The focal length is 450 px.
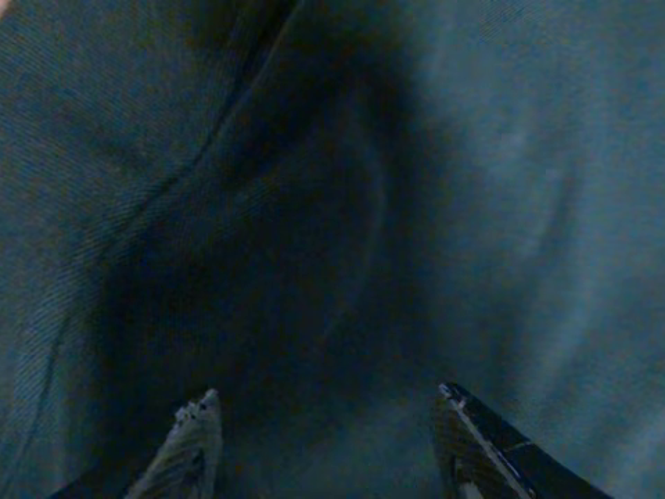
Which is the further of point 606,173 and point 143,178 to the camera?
point 606,173

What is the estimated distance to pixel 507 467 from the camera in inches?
2.41

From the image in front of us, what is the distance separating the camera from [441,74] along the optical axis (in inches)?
5.35

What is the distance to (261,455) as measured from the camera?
4.79 inches

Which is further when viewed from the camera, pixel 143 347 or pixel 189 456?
pixel 143 347

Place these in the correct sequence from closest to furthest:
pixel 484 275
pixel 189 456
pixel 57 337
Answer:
pixel 189 456 → pixel 57 337 → pixel 484 275

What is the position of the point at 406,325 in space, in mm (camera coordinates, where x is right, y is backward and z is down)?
(21, -130, 22)

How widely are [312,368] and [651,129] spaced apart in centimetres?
13.4

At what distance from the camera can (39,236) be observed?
0.115m

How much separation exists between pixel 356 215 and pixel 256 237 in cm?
2.9

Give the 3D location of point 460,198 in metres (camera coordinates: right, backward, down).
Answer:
(0.038, -0.135, -0.015)

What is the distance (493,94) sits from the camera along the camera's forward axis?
0.454 feet

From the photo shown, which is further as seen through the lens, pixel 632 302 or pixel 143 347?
pixel 632 302

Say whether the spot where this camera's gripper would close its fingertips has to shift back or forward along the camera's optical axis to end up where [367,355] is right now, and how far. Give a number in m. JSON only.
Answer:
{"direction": "forward", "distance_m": 0.033}

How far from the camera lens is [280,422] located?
0.123 meters

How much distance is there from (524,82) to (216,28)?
0.094 meters

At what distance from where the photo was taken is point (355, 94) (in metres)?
0.131

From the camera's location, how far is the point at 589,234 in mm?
142

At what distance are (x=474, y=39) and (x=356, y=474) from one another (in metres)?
0.134

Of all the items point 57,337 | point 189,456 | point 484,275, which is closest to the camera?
point 189,456

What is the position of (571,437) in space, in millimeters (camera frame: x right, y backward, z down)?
(73, -137, 57)

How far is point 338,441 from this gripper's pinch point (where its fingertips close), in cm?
3.6

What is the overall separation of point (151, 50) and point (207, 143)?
3.0cm

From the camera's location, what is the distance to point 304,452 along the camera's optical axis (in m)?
0.124

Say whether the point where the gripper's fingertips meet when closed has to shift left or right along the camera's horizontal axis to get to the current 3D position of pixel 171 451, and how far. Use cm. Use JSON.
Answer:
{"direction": "left", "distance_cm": 2.3}

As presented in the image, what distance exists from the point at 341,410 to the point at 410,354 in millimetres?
25

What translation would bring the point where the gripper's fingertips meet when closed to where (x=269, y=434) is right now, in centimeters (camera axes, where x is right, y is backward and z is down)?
(-1.5, -2.7, 1.7)
